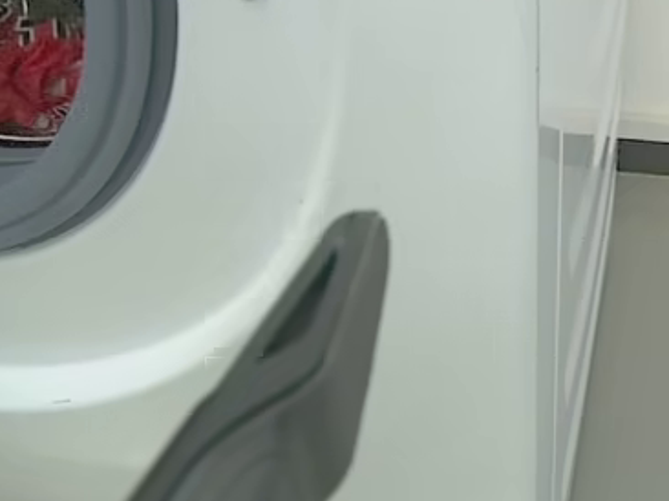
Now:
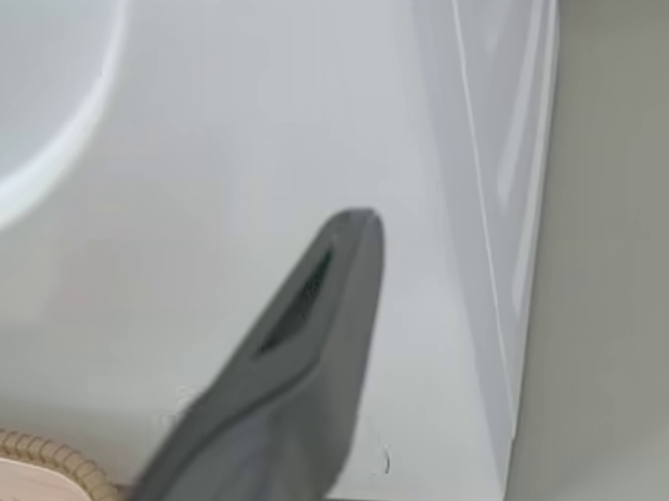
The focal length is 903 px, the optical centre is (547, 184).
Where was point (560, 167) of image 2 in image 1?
[607, 353]
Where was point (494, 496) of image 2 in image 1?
out of view
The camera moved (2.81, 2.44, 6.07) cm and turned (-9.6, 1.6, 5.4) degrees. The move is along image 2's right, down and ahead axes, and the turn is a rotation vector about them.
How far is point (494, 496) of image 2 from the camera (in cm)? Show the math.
Same point in image 1: out of view, so can't triangulate
Estimated depth ≈ 50.0 cm
